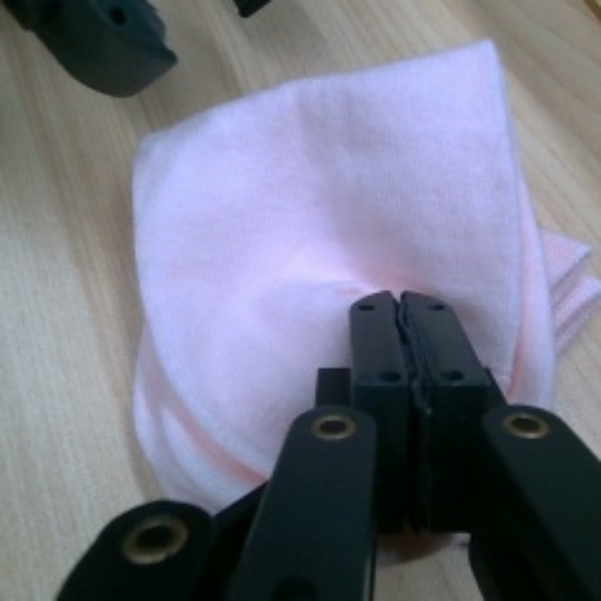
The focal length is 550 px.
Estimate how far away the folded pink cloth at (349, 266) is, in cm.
9.5
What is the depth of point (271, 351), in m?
0.09
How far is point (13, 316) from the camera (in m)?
0.12
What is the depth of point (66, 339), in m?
0.12
